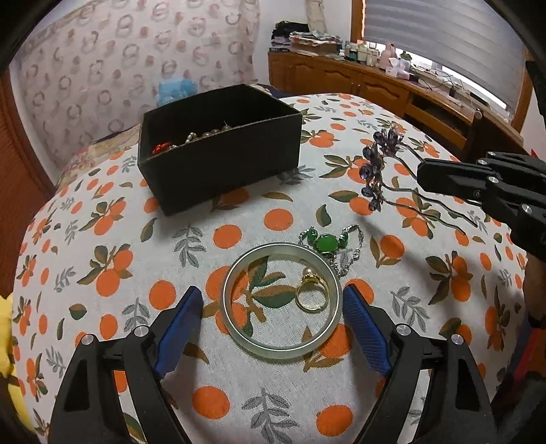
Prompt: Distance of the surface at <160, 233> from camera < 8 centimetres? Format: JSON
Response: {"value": false}

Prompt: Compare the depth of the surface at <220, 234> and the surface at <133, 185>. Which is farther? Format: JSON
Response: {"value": "surface at <133, 185>"}

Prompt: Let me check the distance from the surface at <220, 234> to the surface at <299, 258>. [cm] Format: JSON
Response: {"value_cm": 5.8}

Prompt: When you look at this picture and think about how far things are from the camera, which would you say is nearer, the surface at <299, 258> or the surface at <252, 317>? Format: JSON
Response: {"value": "surface at <252, 317>"}

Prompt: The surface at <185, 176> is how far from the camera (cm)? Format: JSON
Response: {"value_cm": 13.9}

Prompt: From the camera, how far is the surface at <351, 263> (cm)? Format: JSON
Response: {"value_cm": 13.4}

